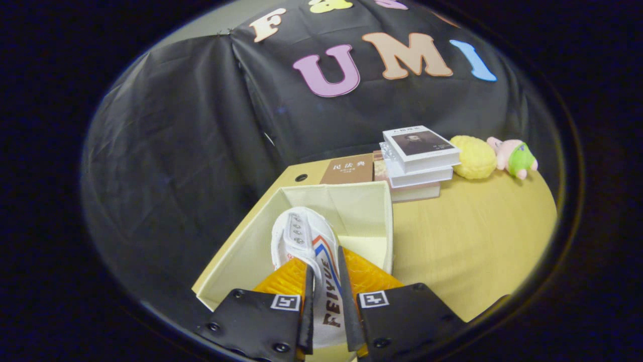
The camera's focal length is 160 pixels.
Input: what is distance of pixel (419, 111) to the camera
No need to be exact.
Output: 62 centimetres
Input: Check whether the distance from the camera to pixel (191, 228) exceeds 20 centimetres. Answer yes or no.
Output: yes
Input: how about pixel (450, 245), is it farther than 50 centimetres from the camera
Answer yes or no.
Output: no
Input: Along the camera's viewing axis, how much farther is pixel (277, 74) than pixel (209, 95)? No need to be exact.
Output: 14 centimetres
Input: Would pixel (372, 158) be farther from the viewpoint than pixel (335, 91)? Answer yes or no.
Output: no
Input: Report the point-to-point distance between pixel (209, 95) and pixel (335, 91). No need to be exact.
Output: 66 centimetres
